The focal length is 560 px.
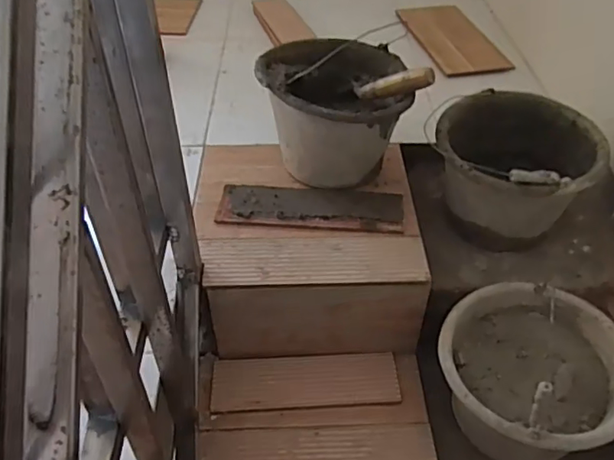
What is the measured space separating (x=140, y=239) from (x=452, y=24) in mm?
1360

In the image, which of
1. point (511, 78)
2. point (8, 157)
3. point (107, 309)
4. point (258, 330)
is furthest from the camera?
point (511, 78)

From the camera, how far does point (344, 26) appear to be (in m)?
1.894

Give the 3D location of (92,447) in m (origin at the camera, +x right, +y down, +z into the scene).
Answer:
(-0.215, 0.219, 0.571)

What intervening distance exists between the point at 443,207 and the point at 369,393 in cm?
38.3

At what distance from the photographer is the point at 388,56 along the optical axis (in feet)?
3.434

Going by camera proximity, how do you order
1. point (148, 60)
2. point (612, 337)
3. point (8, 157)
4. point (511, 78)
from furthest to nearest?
point (511, 78)
point (612, 337)
point (148, 60)
point (8, 157)

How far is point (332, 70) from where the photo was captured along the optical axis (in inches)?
42.89

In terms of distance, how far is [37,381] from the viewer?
1.275 feet

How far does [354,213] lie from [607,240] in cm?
49.6

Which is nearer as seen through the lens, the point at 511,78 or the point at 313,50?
the point at 313,50

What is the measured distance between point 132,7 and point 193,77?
2.670ft

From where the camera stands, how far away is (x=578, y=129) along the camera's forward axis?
1005 mm

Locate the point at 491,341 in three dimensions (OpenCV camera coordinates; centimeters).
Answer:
(31.0, 18.9, 92.9)

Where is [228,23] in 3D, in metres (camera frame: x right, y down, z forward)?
(-0.233, -0.614, 1.666)

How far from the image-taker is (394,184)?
3.518 feet

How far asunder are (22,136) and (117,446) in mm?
382

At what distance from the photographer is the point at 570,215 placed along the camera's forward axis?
1.105m

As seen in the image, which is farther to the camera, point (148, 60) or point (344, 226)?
point (344, 226)

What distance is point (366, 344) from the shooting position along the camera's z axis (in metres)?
1.016

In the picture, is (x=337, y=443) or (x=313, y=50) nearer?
(x=337, y=443)

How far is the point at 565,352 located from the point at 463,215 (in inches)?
11.11

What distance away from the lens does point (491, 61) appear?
1438 mm
